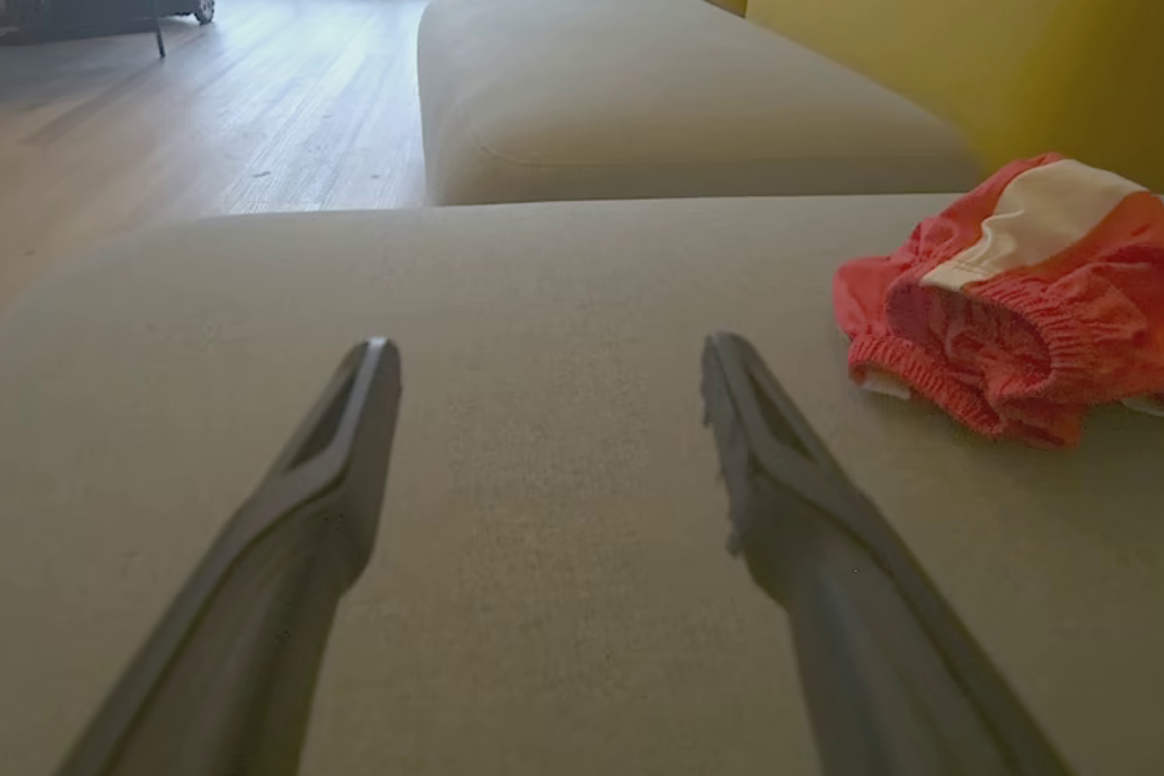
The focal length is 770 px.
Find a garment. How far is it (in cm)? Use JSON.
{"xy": [1053, 308], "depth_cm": 27.5}
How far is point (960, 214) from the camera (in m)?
0.347
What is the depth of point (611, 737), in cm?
21.0
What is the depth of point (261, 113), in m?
1.975
